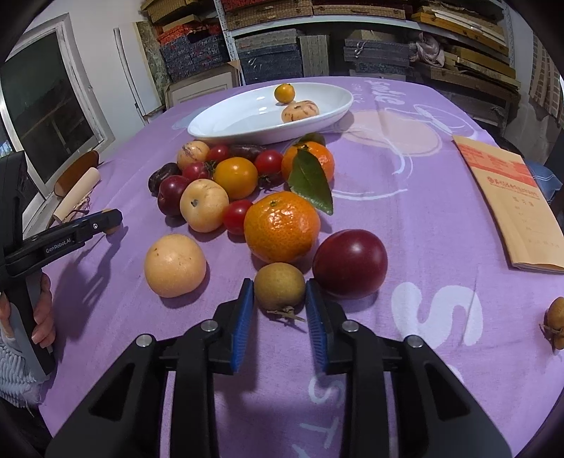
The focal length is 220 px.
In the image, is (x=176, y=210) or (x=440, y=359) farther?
(x=176, y=210)

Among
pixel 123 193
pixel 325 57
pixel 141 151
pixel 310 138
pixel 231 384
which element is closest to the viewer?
pixel 231 384

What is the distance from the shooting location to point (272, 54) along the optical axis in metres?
1.01

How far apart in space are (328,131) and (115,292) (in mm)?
304

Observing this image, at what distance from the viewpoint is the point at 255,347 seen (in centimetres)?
11.3

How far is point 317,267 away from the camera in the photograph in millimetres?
110

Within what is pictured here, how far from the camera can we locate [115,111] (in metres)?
0.98

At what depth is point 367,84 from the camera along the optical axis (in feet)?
1.44

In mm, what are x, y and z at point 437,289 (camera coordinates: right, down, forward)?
(105, 38, 110)

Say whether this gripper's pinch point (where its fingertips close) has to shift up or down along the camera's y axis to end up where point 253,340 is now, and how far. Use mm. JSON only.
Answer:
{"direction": "down", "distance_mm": 28}

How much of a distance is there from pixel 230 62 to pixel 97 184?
117.8cm

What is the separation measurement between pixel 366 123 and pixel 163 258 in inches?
11.94

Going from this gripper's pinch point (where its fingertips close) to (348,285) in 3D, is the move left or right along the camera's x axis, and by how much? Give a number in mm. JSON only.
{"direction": "right", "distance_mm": 32}

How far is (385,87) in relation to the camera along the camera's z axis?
41.4cm

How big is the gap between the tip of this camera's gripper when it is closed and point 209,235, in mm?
83

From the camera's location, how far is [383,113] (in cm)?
29.0

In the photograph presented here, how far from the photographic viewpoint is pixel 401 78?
0.89m

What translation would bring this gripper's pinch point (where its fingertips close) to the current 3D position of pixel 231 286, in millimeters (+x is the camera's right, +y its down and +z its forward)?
(-33, 1, 13)

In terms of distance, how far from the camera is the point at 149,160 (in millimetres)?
334

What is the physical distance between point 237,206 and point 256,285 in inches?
2.62

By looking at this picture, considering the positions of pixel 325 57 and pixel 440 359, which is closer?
pixel 440 359

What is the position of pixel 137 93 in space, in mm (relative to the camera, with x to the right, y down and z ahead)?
(-1015, -1000, 1069)

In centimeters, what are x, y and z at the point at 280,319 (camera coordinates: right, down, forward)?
(0.1, 5.2, 12.2)

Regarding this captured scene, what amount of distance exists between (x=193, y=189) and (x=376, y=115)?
30.1 cm

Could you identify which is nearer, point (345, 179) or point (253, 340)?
point (253, 340)

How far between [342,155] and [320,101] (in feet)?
0.57

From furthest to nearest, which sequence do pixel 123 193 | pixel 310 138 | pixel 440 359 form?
1. pixel 123 193
2. pixel 310 138
3. pixel 440 359
